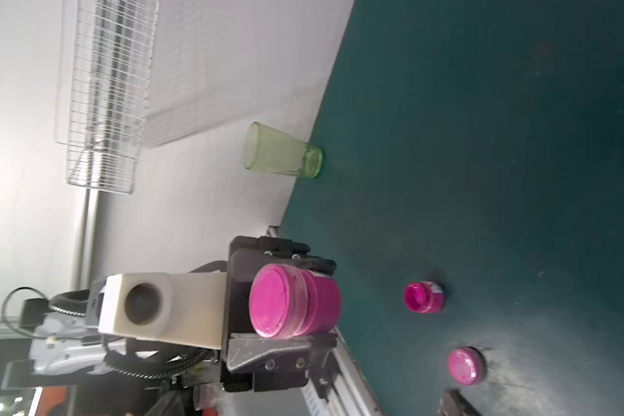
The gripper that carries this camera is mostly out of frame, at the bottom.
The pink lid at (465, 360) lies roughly 29.3 cm from the fingertips.
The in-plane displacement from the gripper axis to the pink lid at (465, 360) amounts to 16.1 cm to the right and 17.0 cm down.
